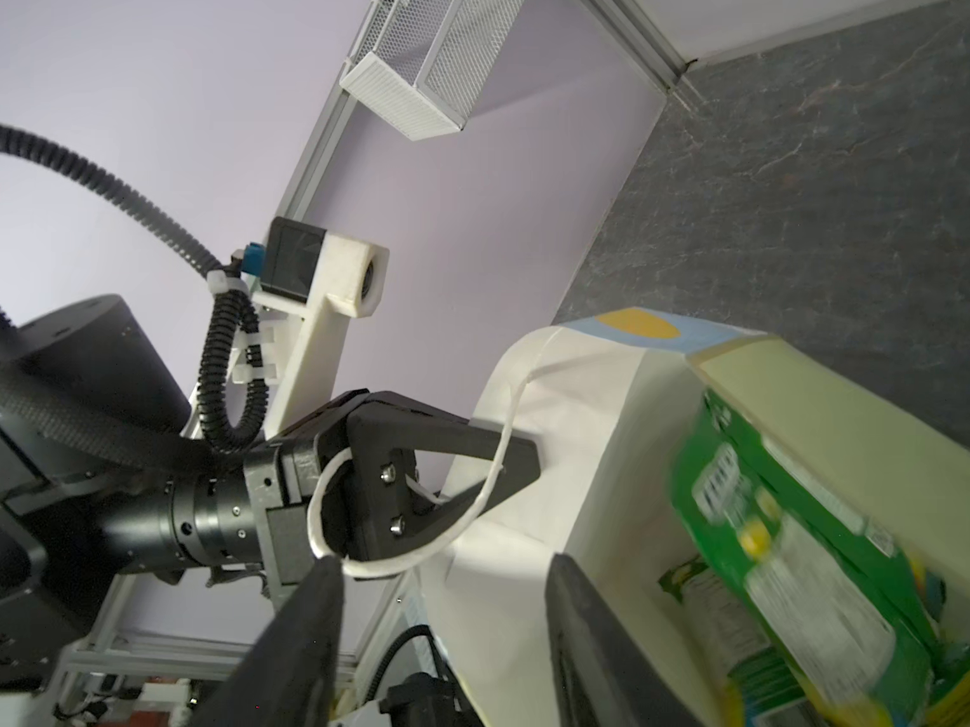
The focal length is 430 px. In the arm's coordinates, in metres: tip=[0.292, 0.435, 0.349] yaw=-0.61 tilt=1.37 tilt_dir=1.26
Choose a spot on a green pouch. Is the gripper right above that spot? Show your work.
Green pouch: pixel (784, 528)
Where the gripper would land: (940, 693)
Gap right in the image ≈ 0.021 m, ignoring height (the point only appears left of the landing spot because of the viewpoint)
Gap up in the image ≈ 0.039 m
Image right, in the arm's axes = (cos(yaw), sin(yaw)) = (cos(-0.61), sin(-0.61)) = (0.820, -0.573)
Image up, in the arm's axes = (-sin(yaw), cos(yaw)) = (0.573, 0.820)
Move = gap right × image right + gap up × image up = 0.021 × (0.820, -0.573) + 0.039 × (0.573, 0.820) = (0.040, 0.020) m
Target = tip + move = (0.292, 0.435) + (0.040, 0.020) = (0.332, 0.455) m
Distance to move = √(0.040² + 0.020²) = 0.045 m
Lined up (within 0.02 m)? 0.045 ≥ 0.02, so no
